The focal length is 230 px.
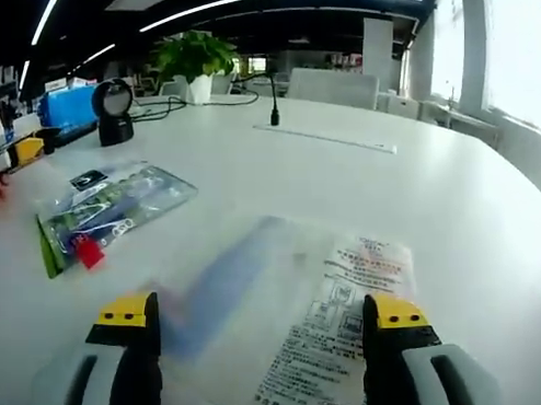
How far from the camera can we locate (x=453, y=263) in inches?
5.49

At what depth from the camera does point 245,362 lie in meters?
0.092

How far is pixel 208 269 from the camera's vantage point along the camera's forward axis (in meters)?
0.143

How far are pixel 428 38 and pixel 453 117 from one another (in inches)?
140.20

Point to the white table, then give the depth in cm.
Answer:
(432,191), 24.4 cm

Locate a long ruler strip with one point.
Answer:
[327, 139]

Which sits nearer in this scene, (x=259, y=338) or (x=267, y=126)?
(x=259, y=338)

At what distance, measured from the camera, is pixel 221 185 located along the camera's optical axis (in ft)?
0.802

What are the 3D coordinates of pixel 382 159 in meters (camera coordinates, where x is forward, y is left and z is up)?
(0.332, -0.177, 0.066)

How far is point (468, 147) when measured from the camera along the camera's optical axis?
481mm

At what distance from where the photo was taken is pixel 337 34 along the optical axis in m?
4.399

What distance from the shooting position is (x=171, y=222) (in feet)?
0.602

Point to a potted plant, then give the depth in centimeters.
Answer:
(193, 54), 69.4 centimeters

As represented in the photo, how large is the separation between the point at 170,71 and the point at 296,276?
0.887 metres

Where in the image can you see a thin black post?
(273, 97)

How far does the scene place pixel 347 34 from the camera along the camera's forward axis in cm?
429.7

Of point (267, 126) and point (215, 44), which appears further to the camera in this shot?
point (215, 44)

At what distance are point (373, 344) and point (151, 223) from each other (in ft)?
0.597

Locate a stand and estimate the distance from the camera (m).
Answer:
(112, 105), 0.352 m

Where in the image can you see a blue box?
(70, 105)

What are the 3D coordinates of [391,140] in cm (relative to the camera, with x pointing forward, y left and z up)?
(43.6, -25.9, 12.9)

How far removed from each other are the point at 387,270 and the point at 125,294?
17.2 cm

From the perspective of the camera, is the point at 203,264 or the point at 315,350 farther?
the point at 203,264
